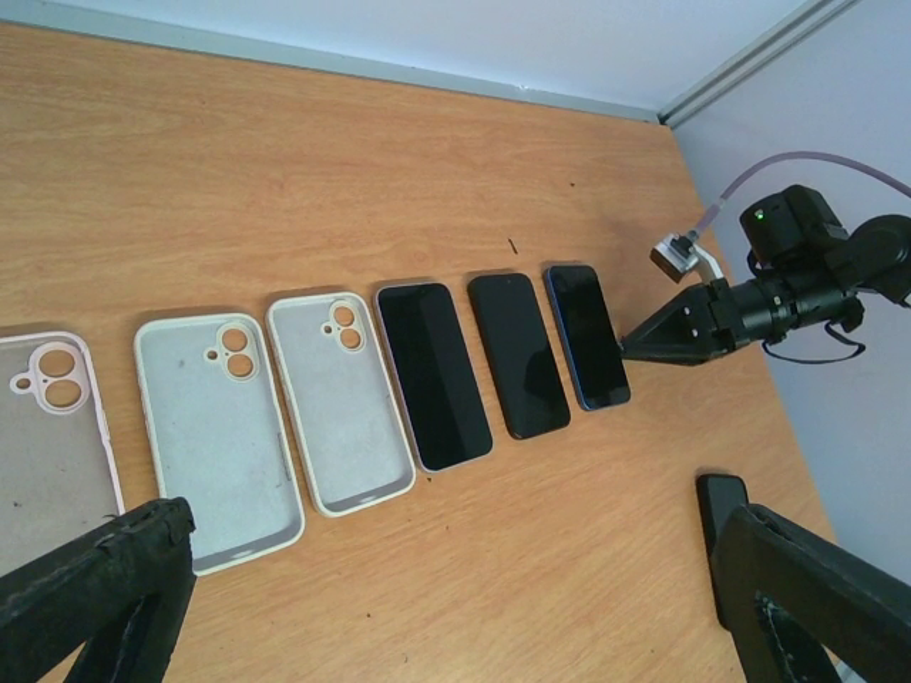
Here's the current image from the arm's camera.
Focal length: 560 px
### What is the longest dimension of the dark phone at 441,394? Tell me briefly.
About 144 mm.

### What is the depth value of the dark phone at 441,394? Answer in a sentence.
The dark phone at 441,394 sits about 433 mm away.

